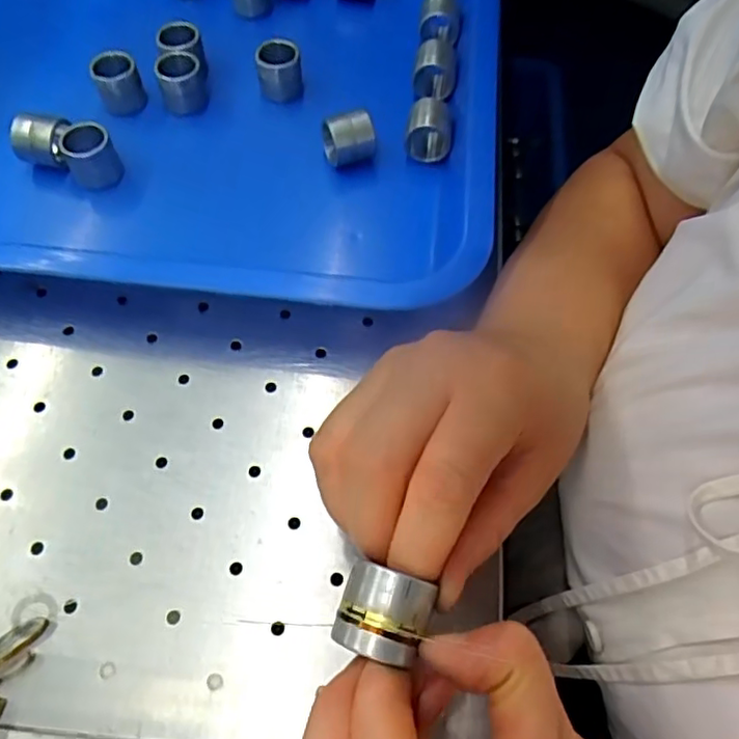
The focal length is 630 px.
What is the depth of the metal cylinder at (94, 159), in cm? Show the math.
Opposite edges: (74, 123), (105, 189)
Real span ≈ 3.8 cm
Span in the image = √((105 - 74)² + (189 - 123)²) = 73 px
Depth = focal length · real span / span in the image = 630 · 3.8 / 73 = 32.8 cm
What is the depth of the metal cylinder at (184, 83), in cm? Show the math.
Opposite edges: (180, 51), (180, 116)
Real span ≈ 3.7 cm
Span in the image = 116 - 51 = 65 px
Depth = focal length · real span / span in the image = 630 · 3.7 / 65 = 35.9 cm
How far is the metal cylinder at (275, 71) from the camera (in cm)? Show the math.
Opposite edges: (278, 38), (278, 103)
Real span ≈ 3.8 cm
Span in the image = 103 - 38 = 65 px
Depth = focal length · real span / span in the image = 630 · 3.8 / 65 = 36.8 cm
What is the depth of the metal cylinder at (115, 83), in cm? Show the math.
Opposite edges: (105, 51), (131, 116)
Real span ≈ 3.9 cm
Span in the image = √((131 - 105)² + (116 - 51)²) = 70 px
Depth = focal length · real span / span in the image = 630 · 3.9 / 70 = 35.1 cm
